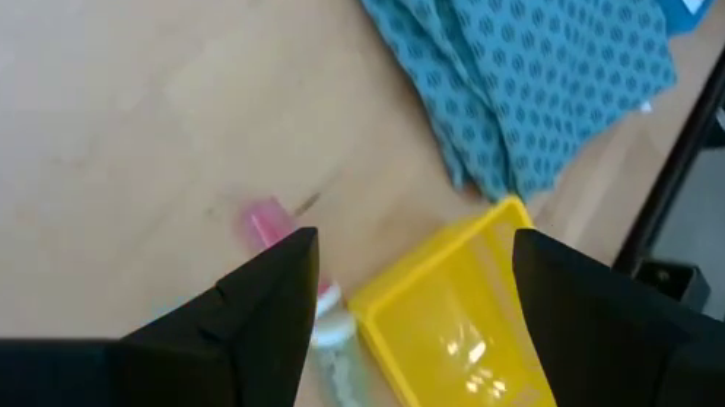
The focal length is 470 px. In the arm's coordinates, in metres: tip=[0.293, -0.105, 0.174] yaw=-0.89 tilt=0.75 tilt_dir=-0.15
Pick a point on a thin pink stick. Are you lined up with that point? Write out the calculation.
Thin pink stick: at (263, 219)
Spot straight below the gripper: (206, 238)
Error right in the image ~ 0.030 m
Error up in the image ~ 0.010 m
Image right, in the arm's axes = (cos(yaw), sin(yaw)) = (cos(-0.89), sin(-0.89)) = (0.629, -0.777)
Image up, in the arm's axes = (-sin(yaw), cos(yaw)) = (0.777, 0.629)
Move = error right * image right + error up * image up = 0.030 * (0.629, -0.777) + 0.010 * (0.777, 0.629) = (0.027, -0.017) m
New position = tip + move = (0.293, -0.105) + (0.027, -0.017) = (0.320, -0.122) m
Distance to move = sqrt(0.027**2 + (-0.017)**2) = 0.032 m
Lined up (within 0.02 m)? 0.032 >= 0.02, so no
